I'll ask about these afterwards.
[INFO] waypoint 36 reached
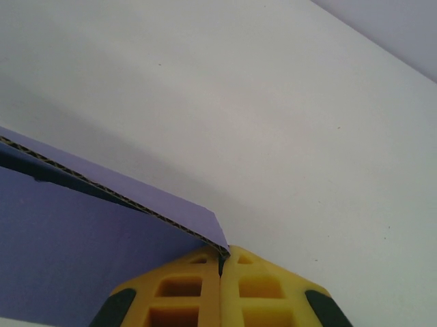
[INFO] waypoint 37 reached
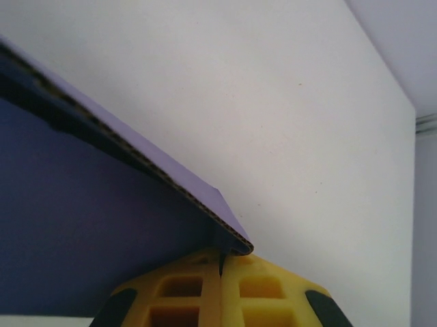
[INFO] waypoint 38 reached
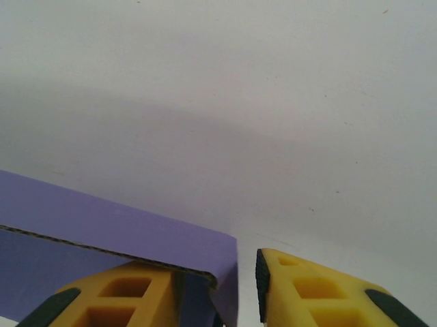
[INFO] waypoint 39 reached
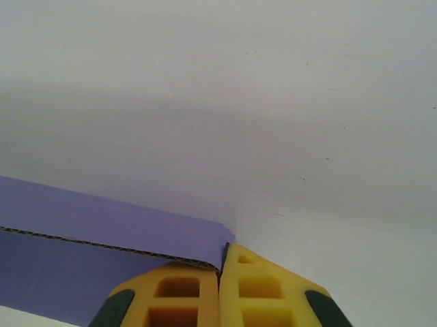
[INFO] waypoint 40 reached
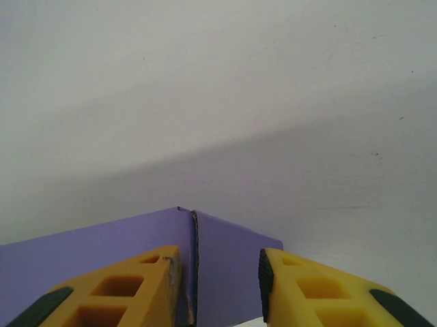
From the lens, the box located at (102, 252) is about 124mm away.
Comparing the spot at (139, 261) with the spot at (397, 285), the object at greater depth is the spot at (397, 285).
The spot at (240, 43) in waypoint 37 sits 289mm from the camera.
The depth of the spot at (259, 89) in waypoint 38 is 232mm.
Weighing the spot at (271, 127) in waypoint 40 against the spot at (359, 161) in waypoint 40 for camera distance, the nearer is the spot at (359, 161) in waypoint 40.
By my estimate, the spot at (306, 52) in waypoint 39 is 229mm from the camera.
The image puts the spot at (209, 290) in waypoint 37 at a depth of 64mm.
